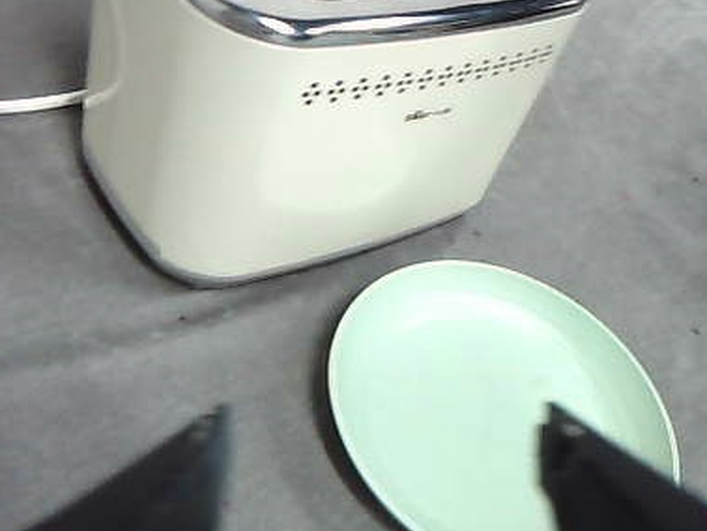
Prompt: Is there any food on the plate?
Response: No, it's empty.

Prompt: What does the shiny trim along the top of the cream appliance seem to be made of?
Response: It looks like polished, chrome-like metal.

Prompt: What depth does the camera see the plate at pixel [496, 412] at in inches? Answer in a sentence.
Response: The distance between the lens and the plate at pixel [496, 412] is 18.5 in.

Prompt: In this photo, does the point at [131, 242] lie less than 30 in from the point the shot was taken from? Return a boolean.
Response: true

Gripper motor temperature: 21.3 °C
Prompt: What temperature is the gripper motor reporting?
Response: The gripper motor is reporting 21.3 °C.

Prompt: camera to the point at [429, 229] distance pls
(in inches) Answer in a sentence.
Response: The range from the camera to the point at [429, 229] is 22.3 in.

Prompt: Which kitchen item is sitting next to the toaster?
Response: A pale green plate.

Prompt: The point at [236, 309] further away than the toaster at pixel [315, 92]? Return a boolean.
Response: true

